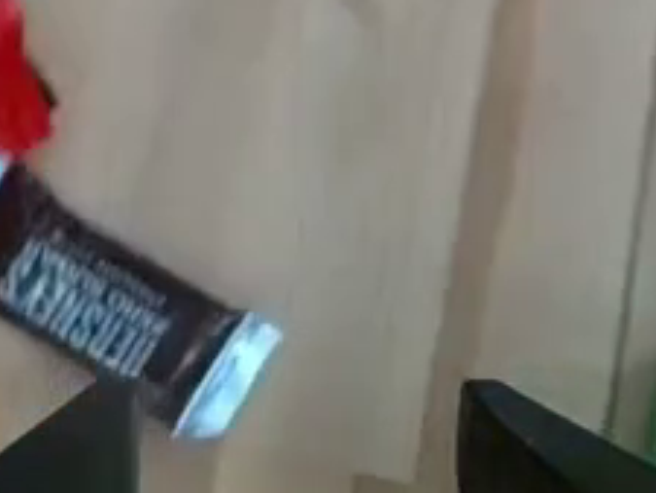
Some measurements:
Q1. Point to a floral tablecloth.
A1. not in frame

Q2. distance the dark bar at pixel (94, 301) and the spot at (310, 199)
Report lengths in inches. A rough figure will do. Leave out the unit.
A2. 2

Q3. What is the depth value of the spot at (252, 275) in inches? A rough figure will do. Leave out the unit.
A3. 8

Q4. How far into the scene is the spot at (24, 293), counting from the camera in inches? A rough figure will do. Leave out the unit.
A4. 7

